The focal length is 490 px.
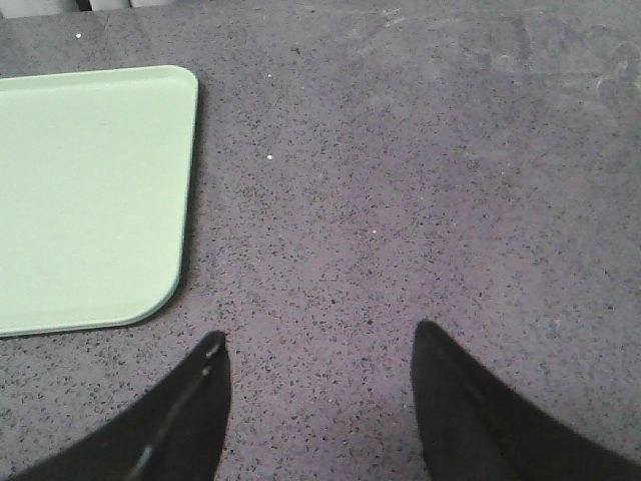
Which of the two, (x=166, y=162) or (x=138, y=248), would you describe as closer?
(x=138, y=248)

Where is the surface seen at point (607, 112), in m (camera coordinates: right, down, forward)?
(0.244, -0.098, 0.419)

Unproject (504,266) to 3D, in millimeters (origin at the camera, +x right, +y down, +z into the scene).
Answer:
(125, 25, 331)

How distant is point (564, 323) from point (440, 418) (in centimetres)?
24.8

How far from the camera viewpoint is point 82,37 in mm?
528

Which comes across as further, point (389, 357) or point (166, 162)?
point (166, 162)

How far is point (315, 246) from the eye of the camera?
0.347 metres

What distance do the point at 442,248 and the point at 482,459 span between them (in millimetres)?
278

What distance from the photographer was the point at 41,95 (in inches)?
18.19

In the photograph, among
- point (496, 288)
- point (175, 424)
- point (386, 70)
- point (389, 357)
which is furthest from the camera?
point (386, 70)

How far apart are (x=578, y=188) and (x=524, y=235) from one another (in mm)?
65

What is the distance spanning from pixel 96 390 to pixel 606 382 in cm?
29.2

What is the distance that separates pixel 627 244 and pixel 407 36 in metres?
0.289

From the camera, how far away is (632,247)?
336mm

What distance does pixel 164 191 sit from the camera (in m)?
0.381

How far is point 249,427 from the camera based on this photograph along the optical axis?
0.899ft

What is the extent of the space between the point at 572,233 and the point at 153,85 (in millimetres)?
377

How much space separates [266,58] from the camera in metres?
0.491

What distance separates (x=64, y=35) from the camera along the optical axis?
1.749 feet

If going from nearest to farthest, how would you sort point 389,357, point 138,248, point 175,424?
point 175,424 → point 389,357 → point 138,248

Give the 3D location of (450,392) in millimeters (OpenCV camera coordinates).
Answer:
(23, 29, 87)

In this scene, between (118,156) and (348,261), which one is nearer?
(348,261)

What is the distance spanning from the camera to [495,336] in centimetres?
30.1
